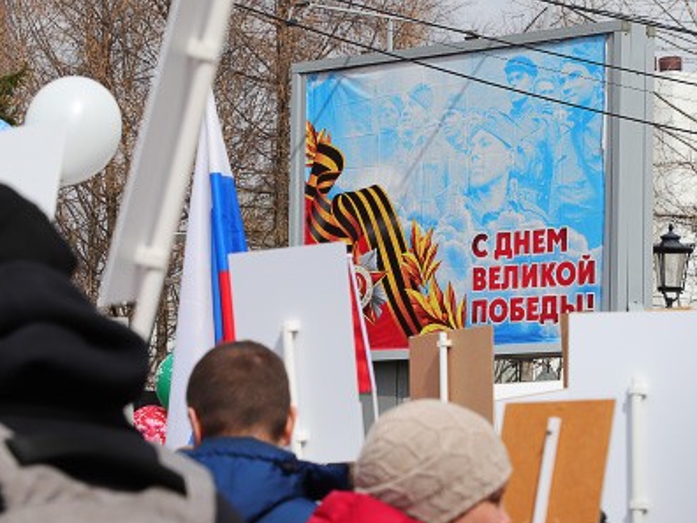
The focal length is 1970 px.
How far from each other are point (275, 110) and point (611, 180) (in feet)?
35.2

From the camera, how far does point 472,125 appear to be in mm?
23119

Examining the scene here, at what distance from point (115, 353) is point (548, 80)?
20.2 meters

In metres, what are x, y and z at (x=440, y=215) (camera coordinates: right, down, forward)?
(1.09, -0.54, 23.25)

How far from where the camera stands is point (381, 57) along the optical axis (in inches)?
941

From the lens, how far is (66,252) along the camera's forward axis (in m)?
2.41

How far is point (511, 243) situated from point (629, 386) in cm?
1608

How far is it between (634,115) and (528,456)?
16052 millimetres

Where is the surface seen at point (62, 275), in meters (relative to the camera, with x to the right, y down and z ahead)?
(-0.34, 0.02, 2.33)

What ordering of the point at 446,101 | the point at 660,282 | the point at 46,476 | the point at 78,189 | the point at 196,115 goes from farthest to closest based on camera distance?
the point at 78,189 > the point at 446,101 > the point at 660,282 > the point at 196,115 > the point at 46,476

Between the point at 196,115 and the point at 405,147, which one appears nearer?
the point at 196,115

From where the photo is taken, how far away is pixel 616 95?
2119 centimetres

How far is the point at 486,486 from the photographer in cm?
345

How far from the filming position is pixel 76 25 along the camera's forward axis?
31450 mm

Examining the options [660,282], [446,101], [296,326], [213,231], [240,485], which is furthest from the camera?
[446,101]

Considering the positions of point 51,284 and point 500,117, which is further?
point 500,117

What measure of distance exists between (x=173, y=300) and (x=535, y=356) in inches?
404

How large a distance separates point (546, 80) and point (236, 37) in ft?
32.0

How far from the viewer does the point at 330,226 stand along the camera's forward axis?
24.2 metres

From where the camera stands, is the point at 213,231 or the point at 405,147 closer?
the point at 213,231

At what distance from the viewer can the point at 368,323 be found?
23.7m

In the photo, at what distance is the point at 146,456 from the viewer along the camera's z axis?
7.31 feet

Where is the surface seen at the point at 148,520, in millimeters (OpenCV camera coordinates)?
(-217, 281, 2133)
